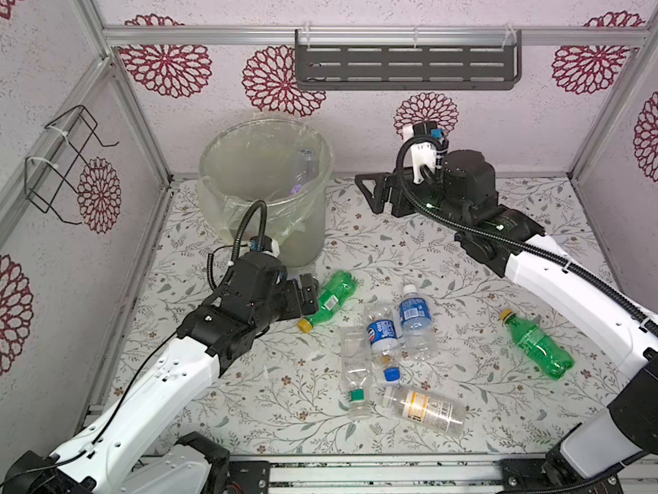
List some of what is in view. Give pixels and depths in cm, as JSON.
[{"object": "Pocari bottle blue cap", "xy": [380, 327], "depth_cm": 88.0}, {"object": "clear bottle green cap", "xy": [357, 338], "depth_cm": 88.2}, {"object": "Pocari bottle white cap", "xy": [416, 338], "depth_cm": 93.4}]
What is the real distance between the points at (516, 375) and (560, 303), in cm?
43.6
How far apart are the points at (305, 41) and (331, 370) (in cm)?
69.8
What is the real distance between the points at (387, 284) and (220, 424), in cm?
44.9
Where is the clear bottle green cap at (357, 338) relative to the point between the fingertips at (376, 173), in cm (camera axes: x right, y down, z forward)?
-3.2, 32.0, 12.6
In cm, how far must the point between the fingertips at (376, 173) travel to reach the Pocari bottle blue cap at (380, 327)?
32.4
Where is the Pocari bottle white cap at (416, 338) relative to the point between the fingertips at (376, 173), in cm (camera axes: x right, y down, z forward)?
9.7, 33.5, 17.8
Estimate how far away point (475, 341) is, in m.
0.927
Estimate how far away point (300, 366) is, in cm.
89.5
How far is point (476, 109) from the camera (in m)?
1.121
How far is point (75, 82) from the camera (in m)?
0.890
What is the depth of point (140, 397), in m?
0.473
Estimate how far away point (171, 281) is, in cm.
102.1
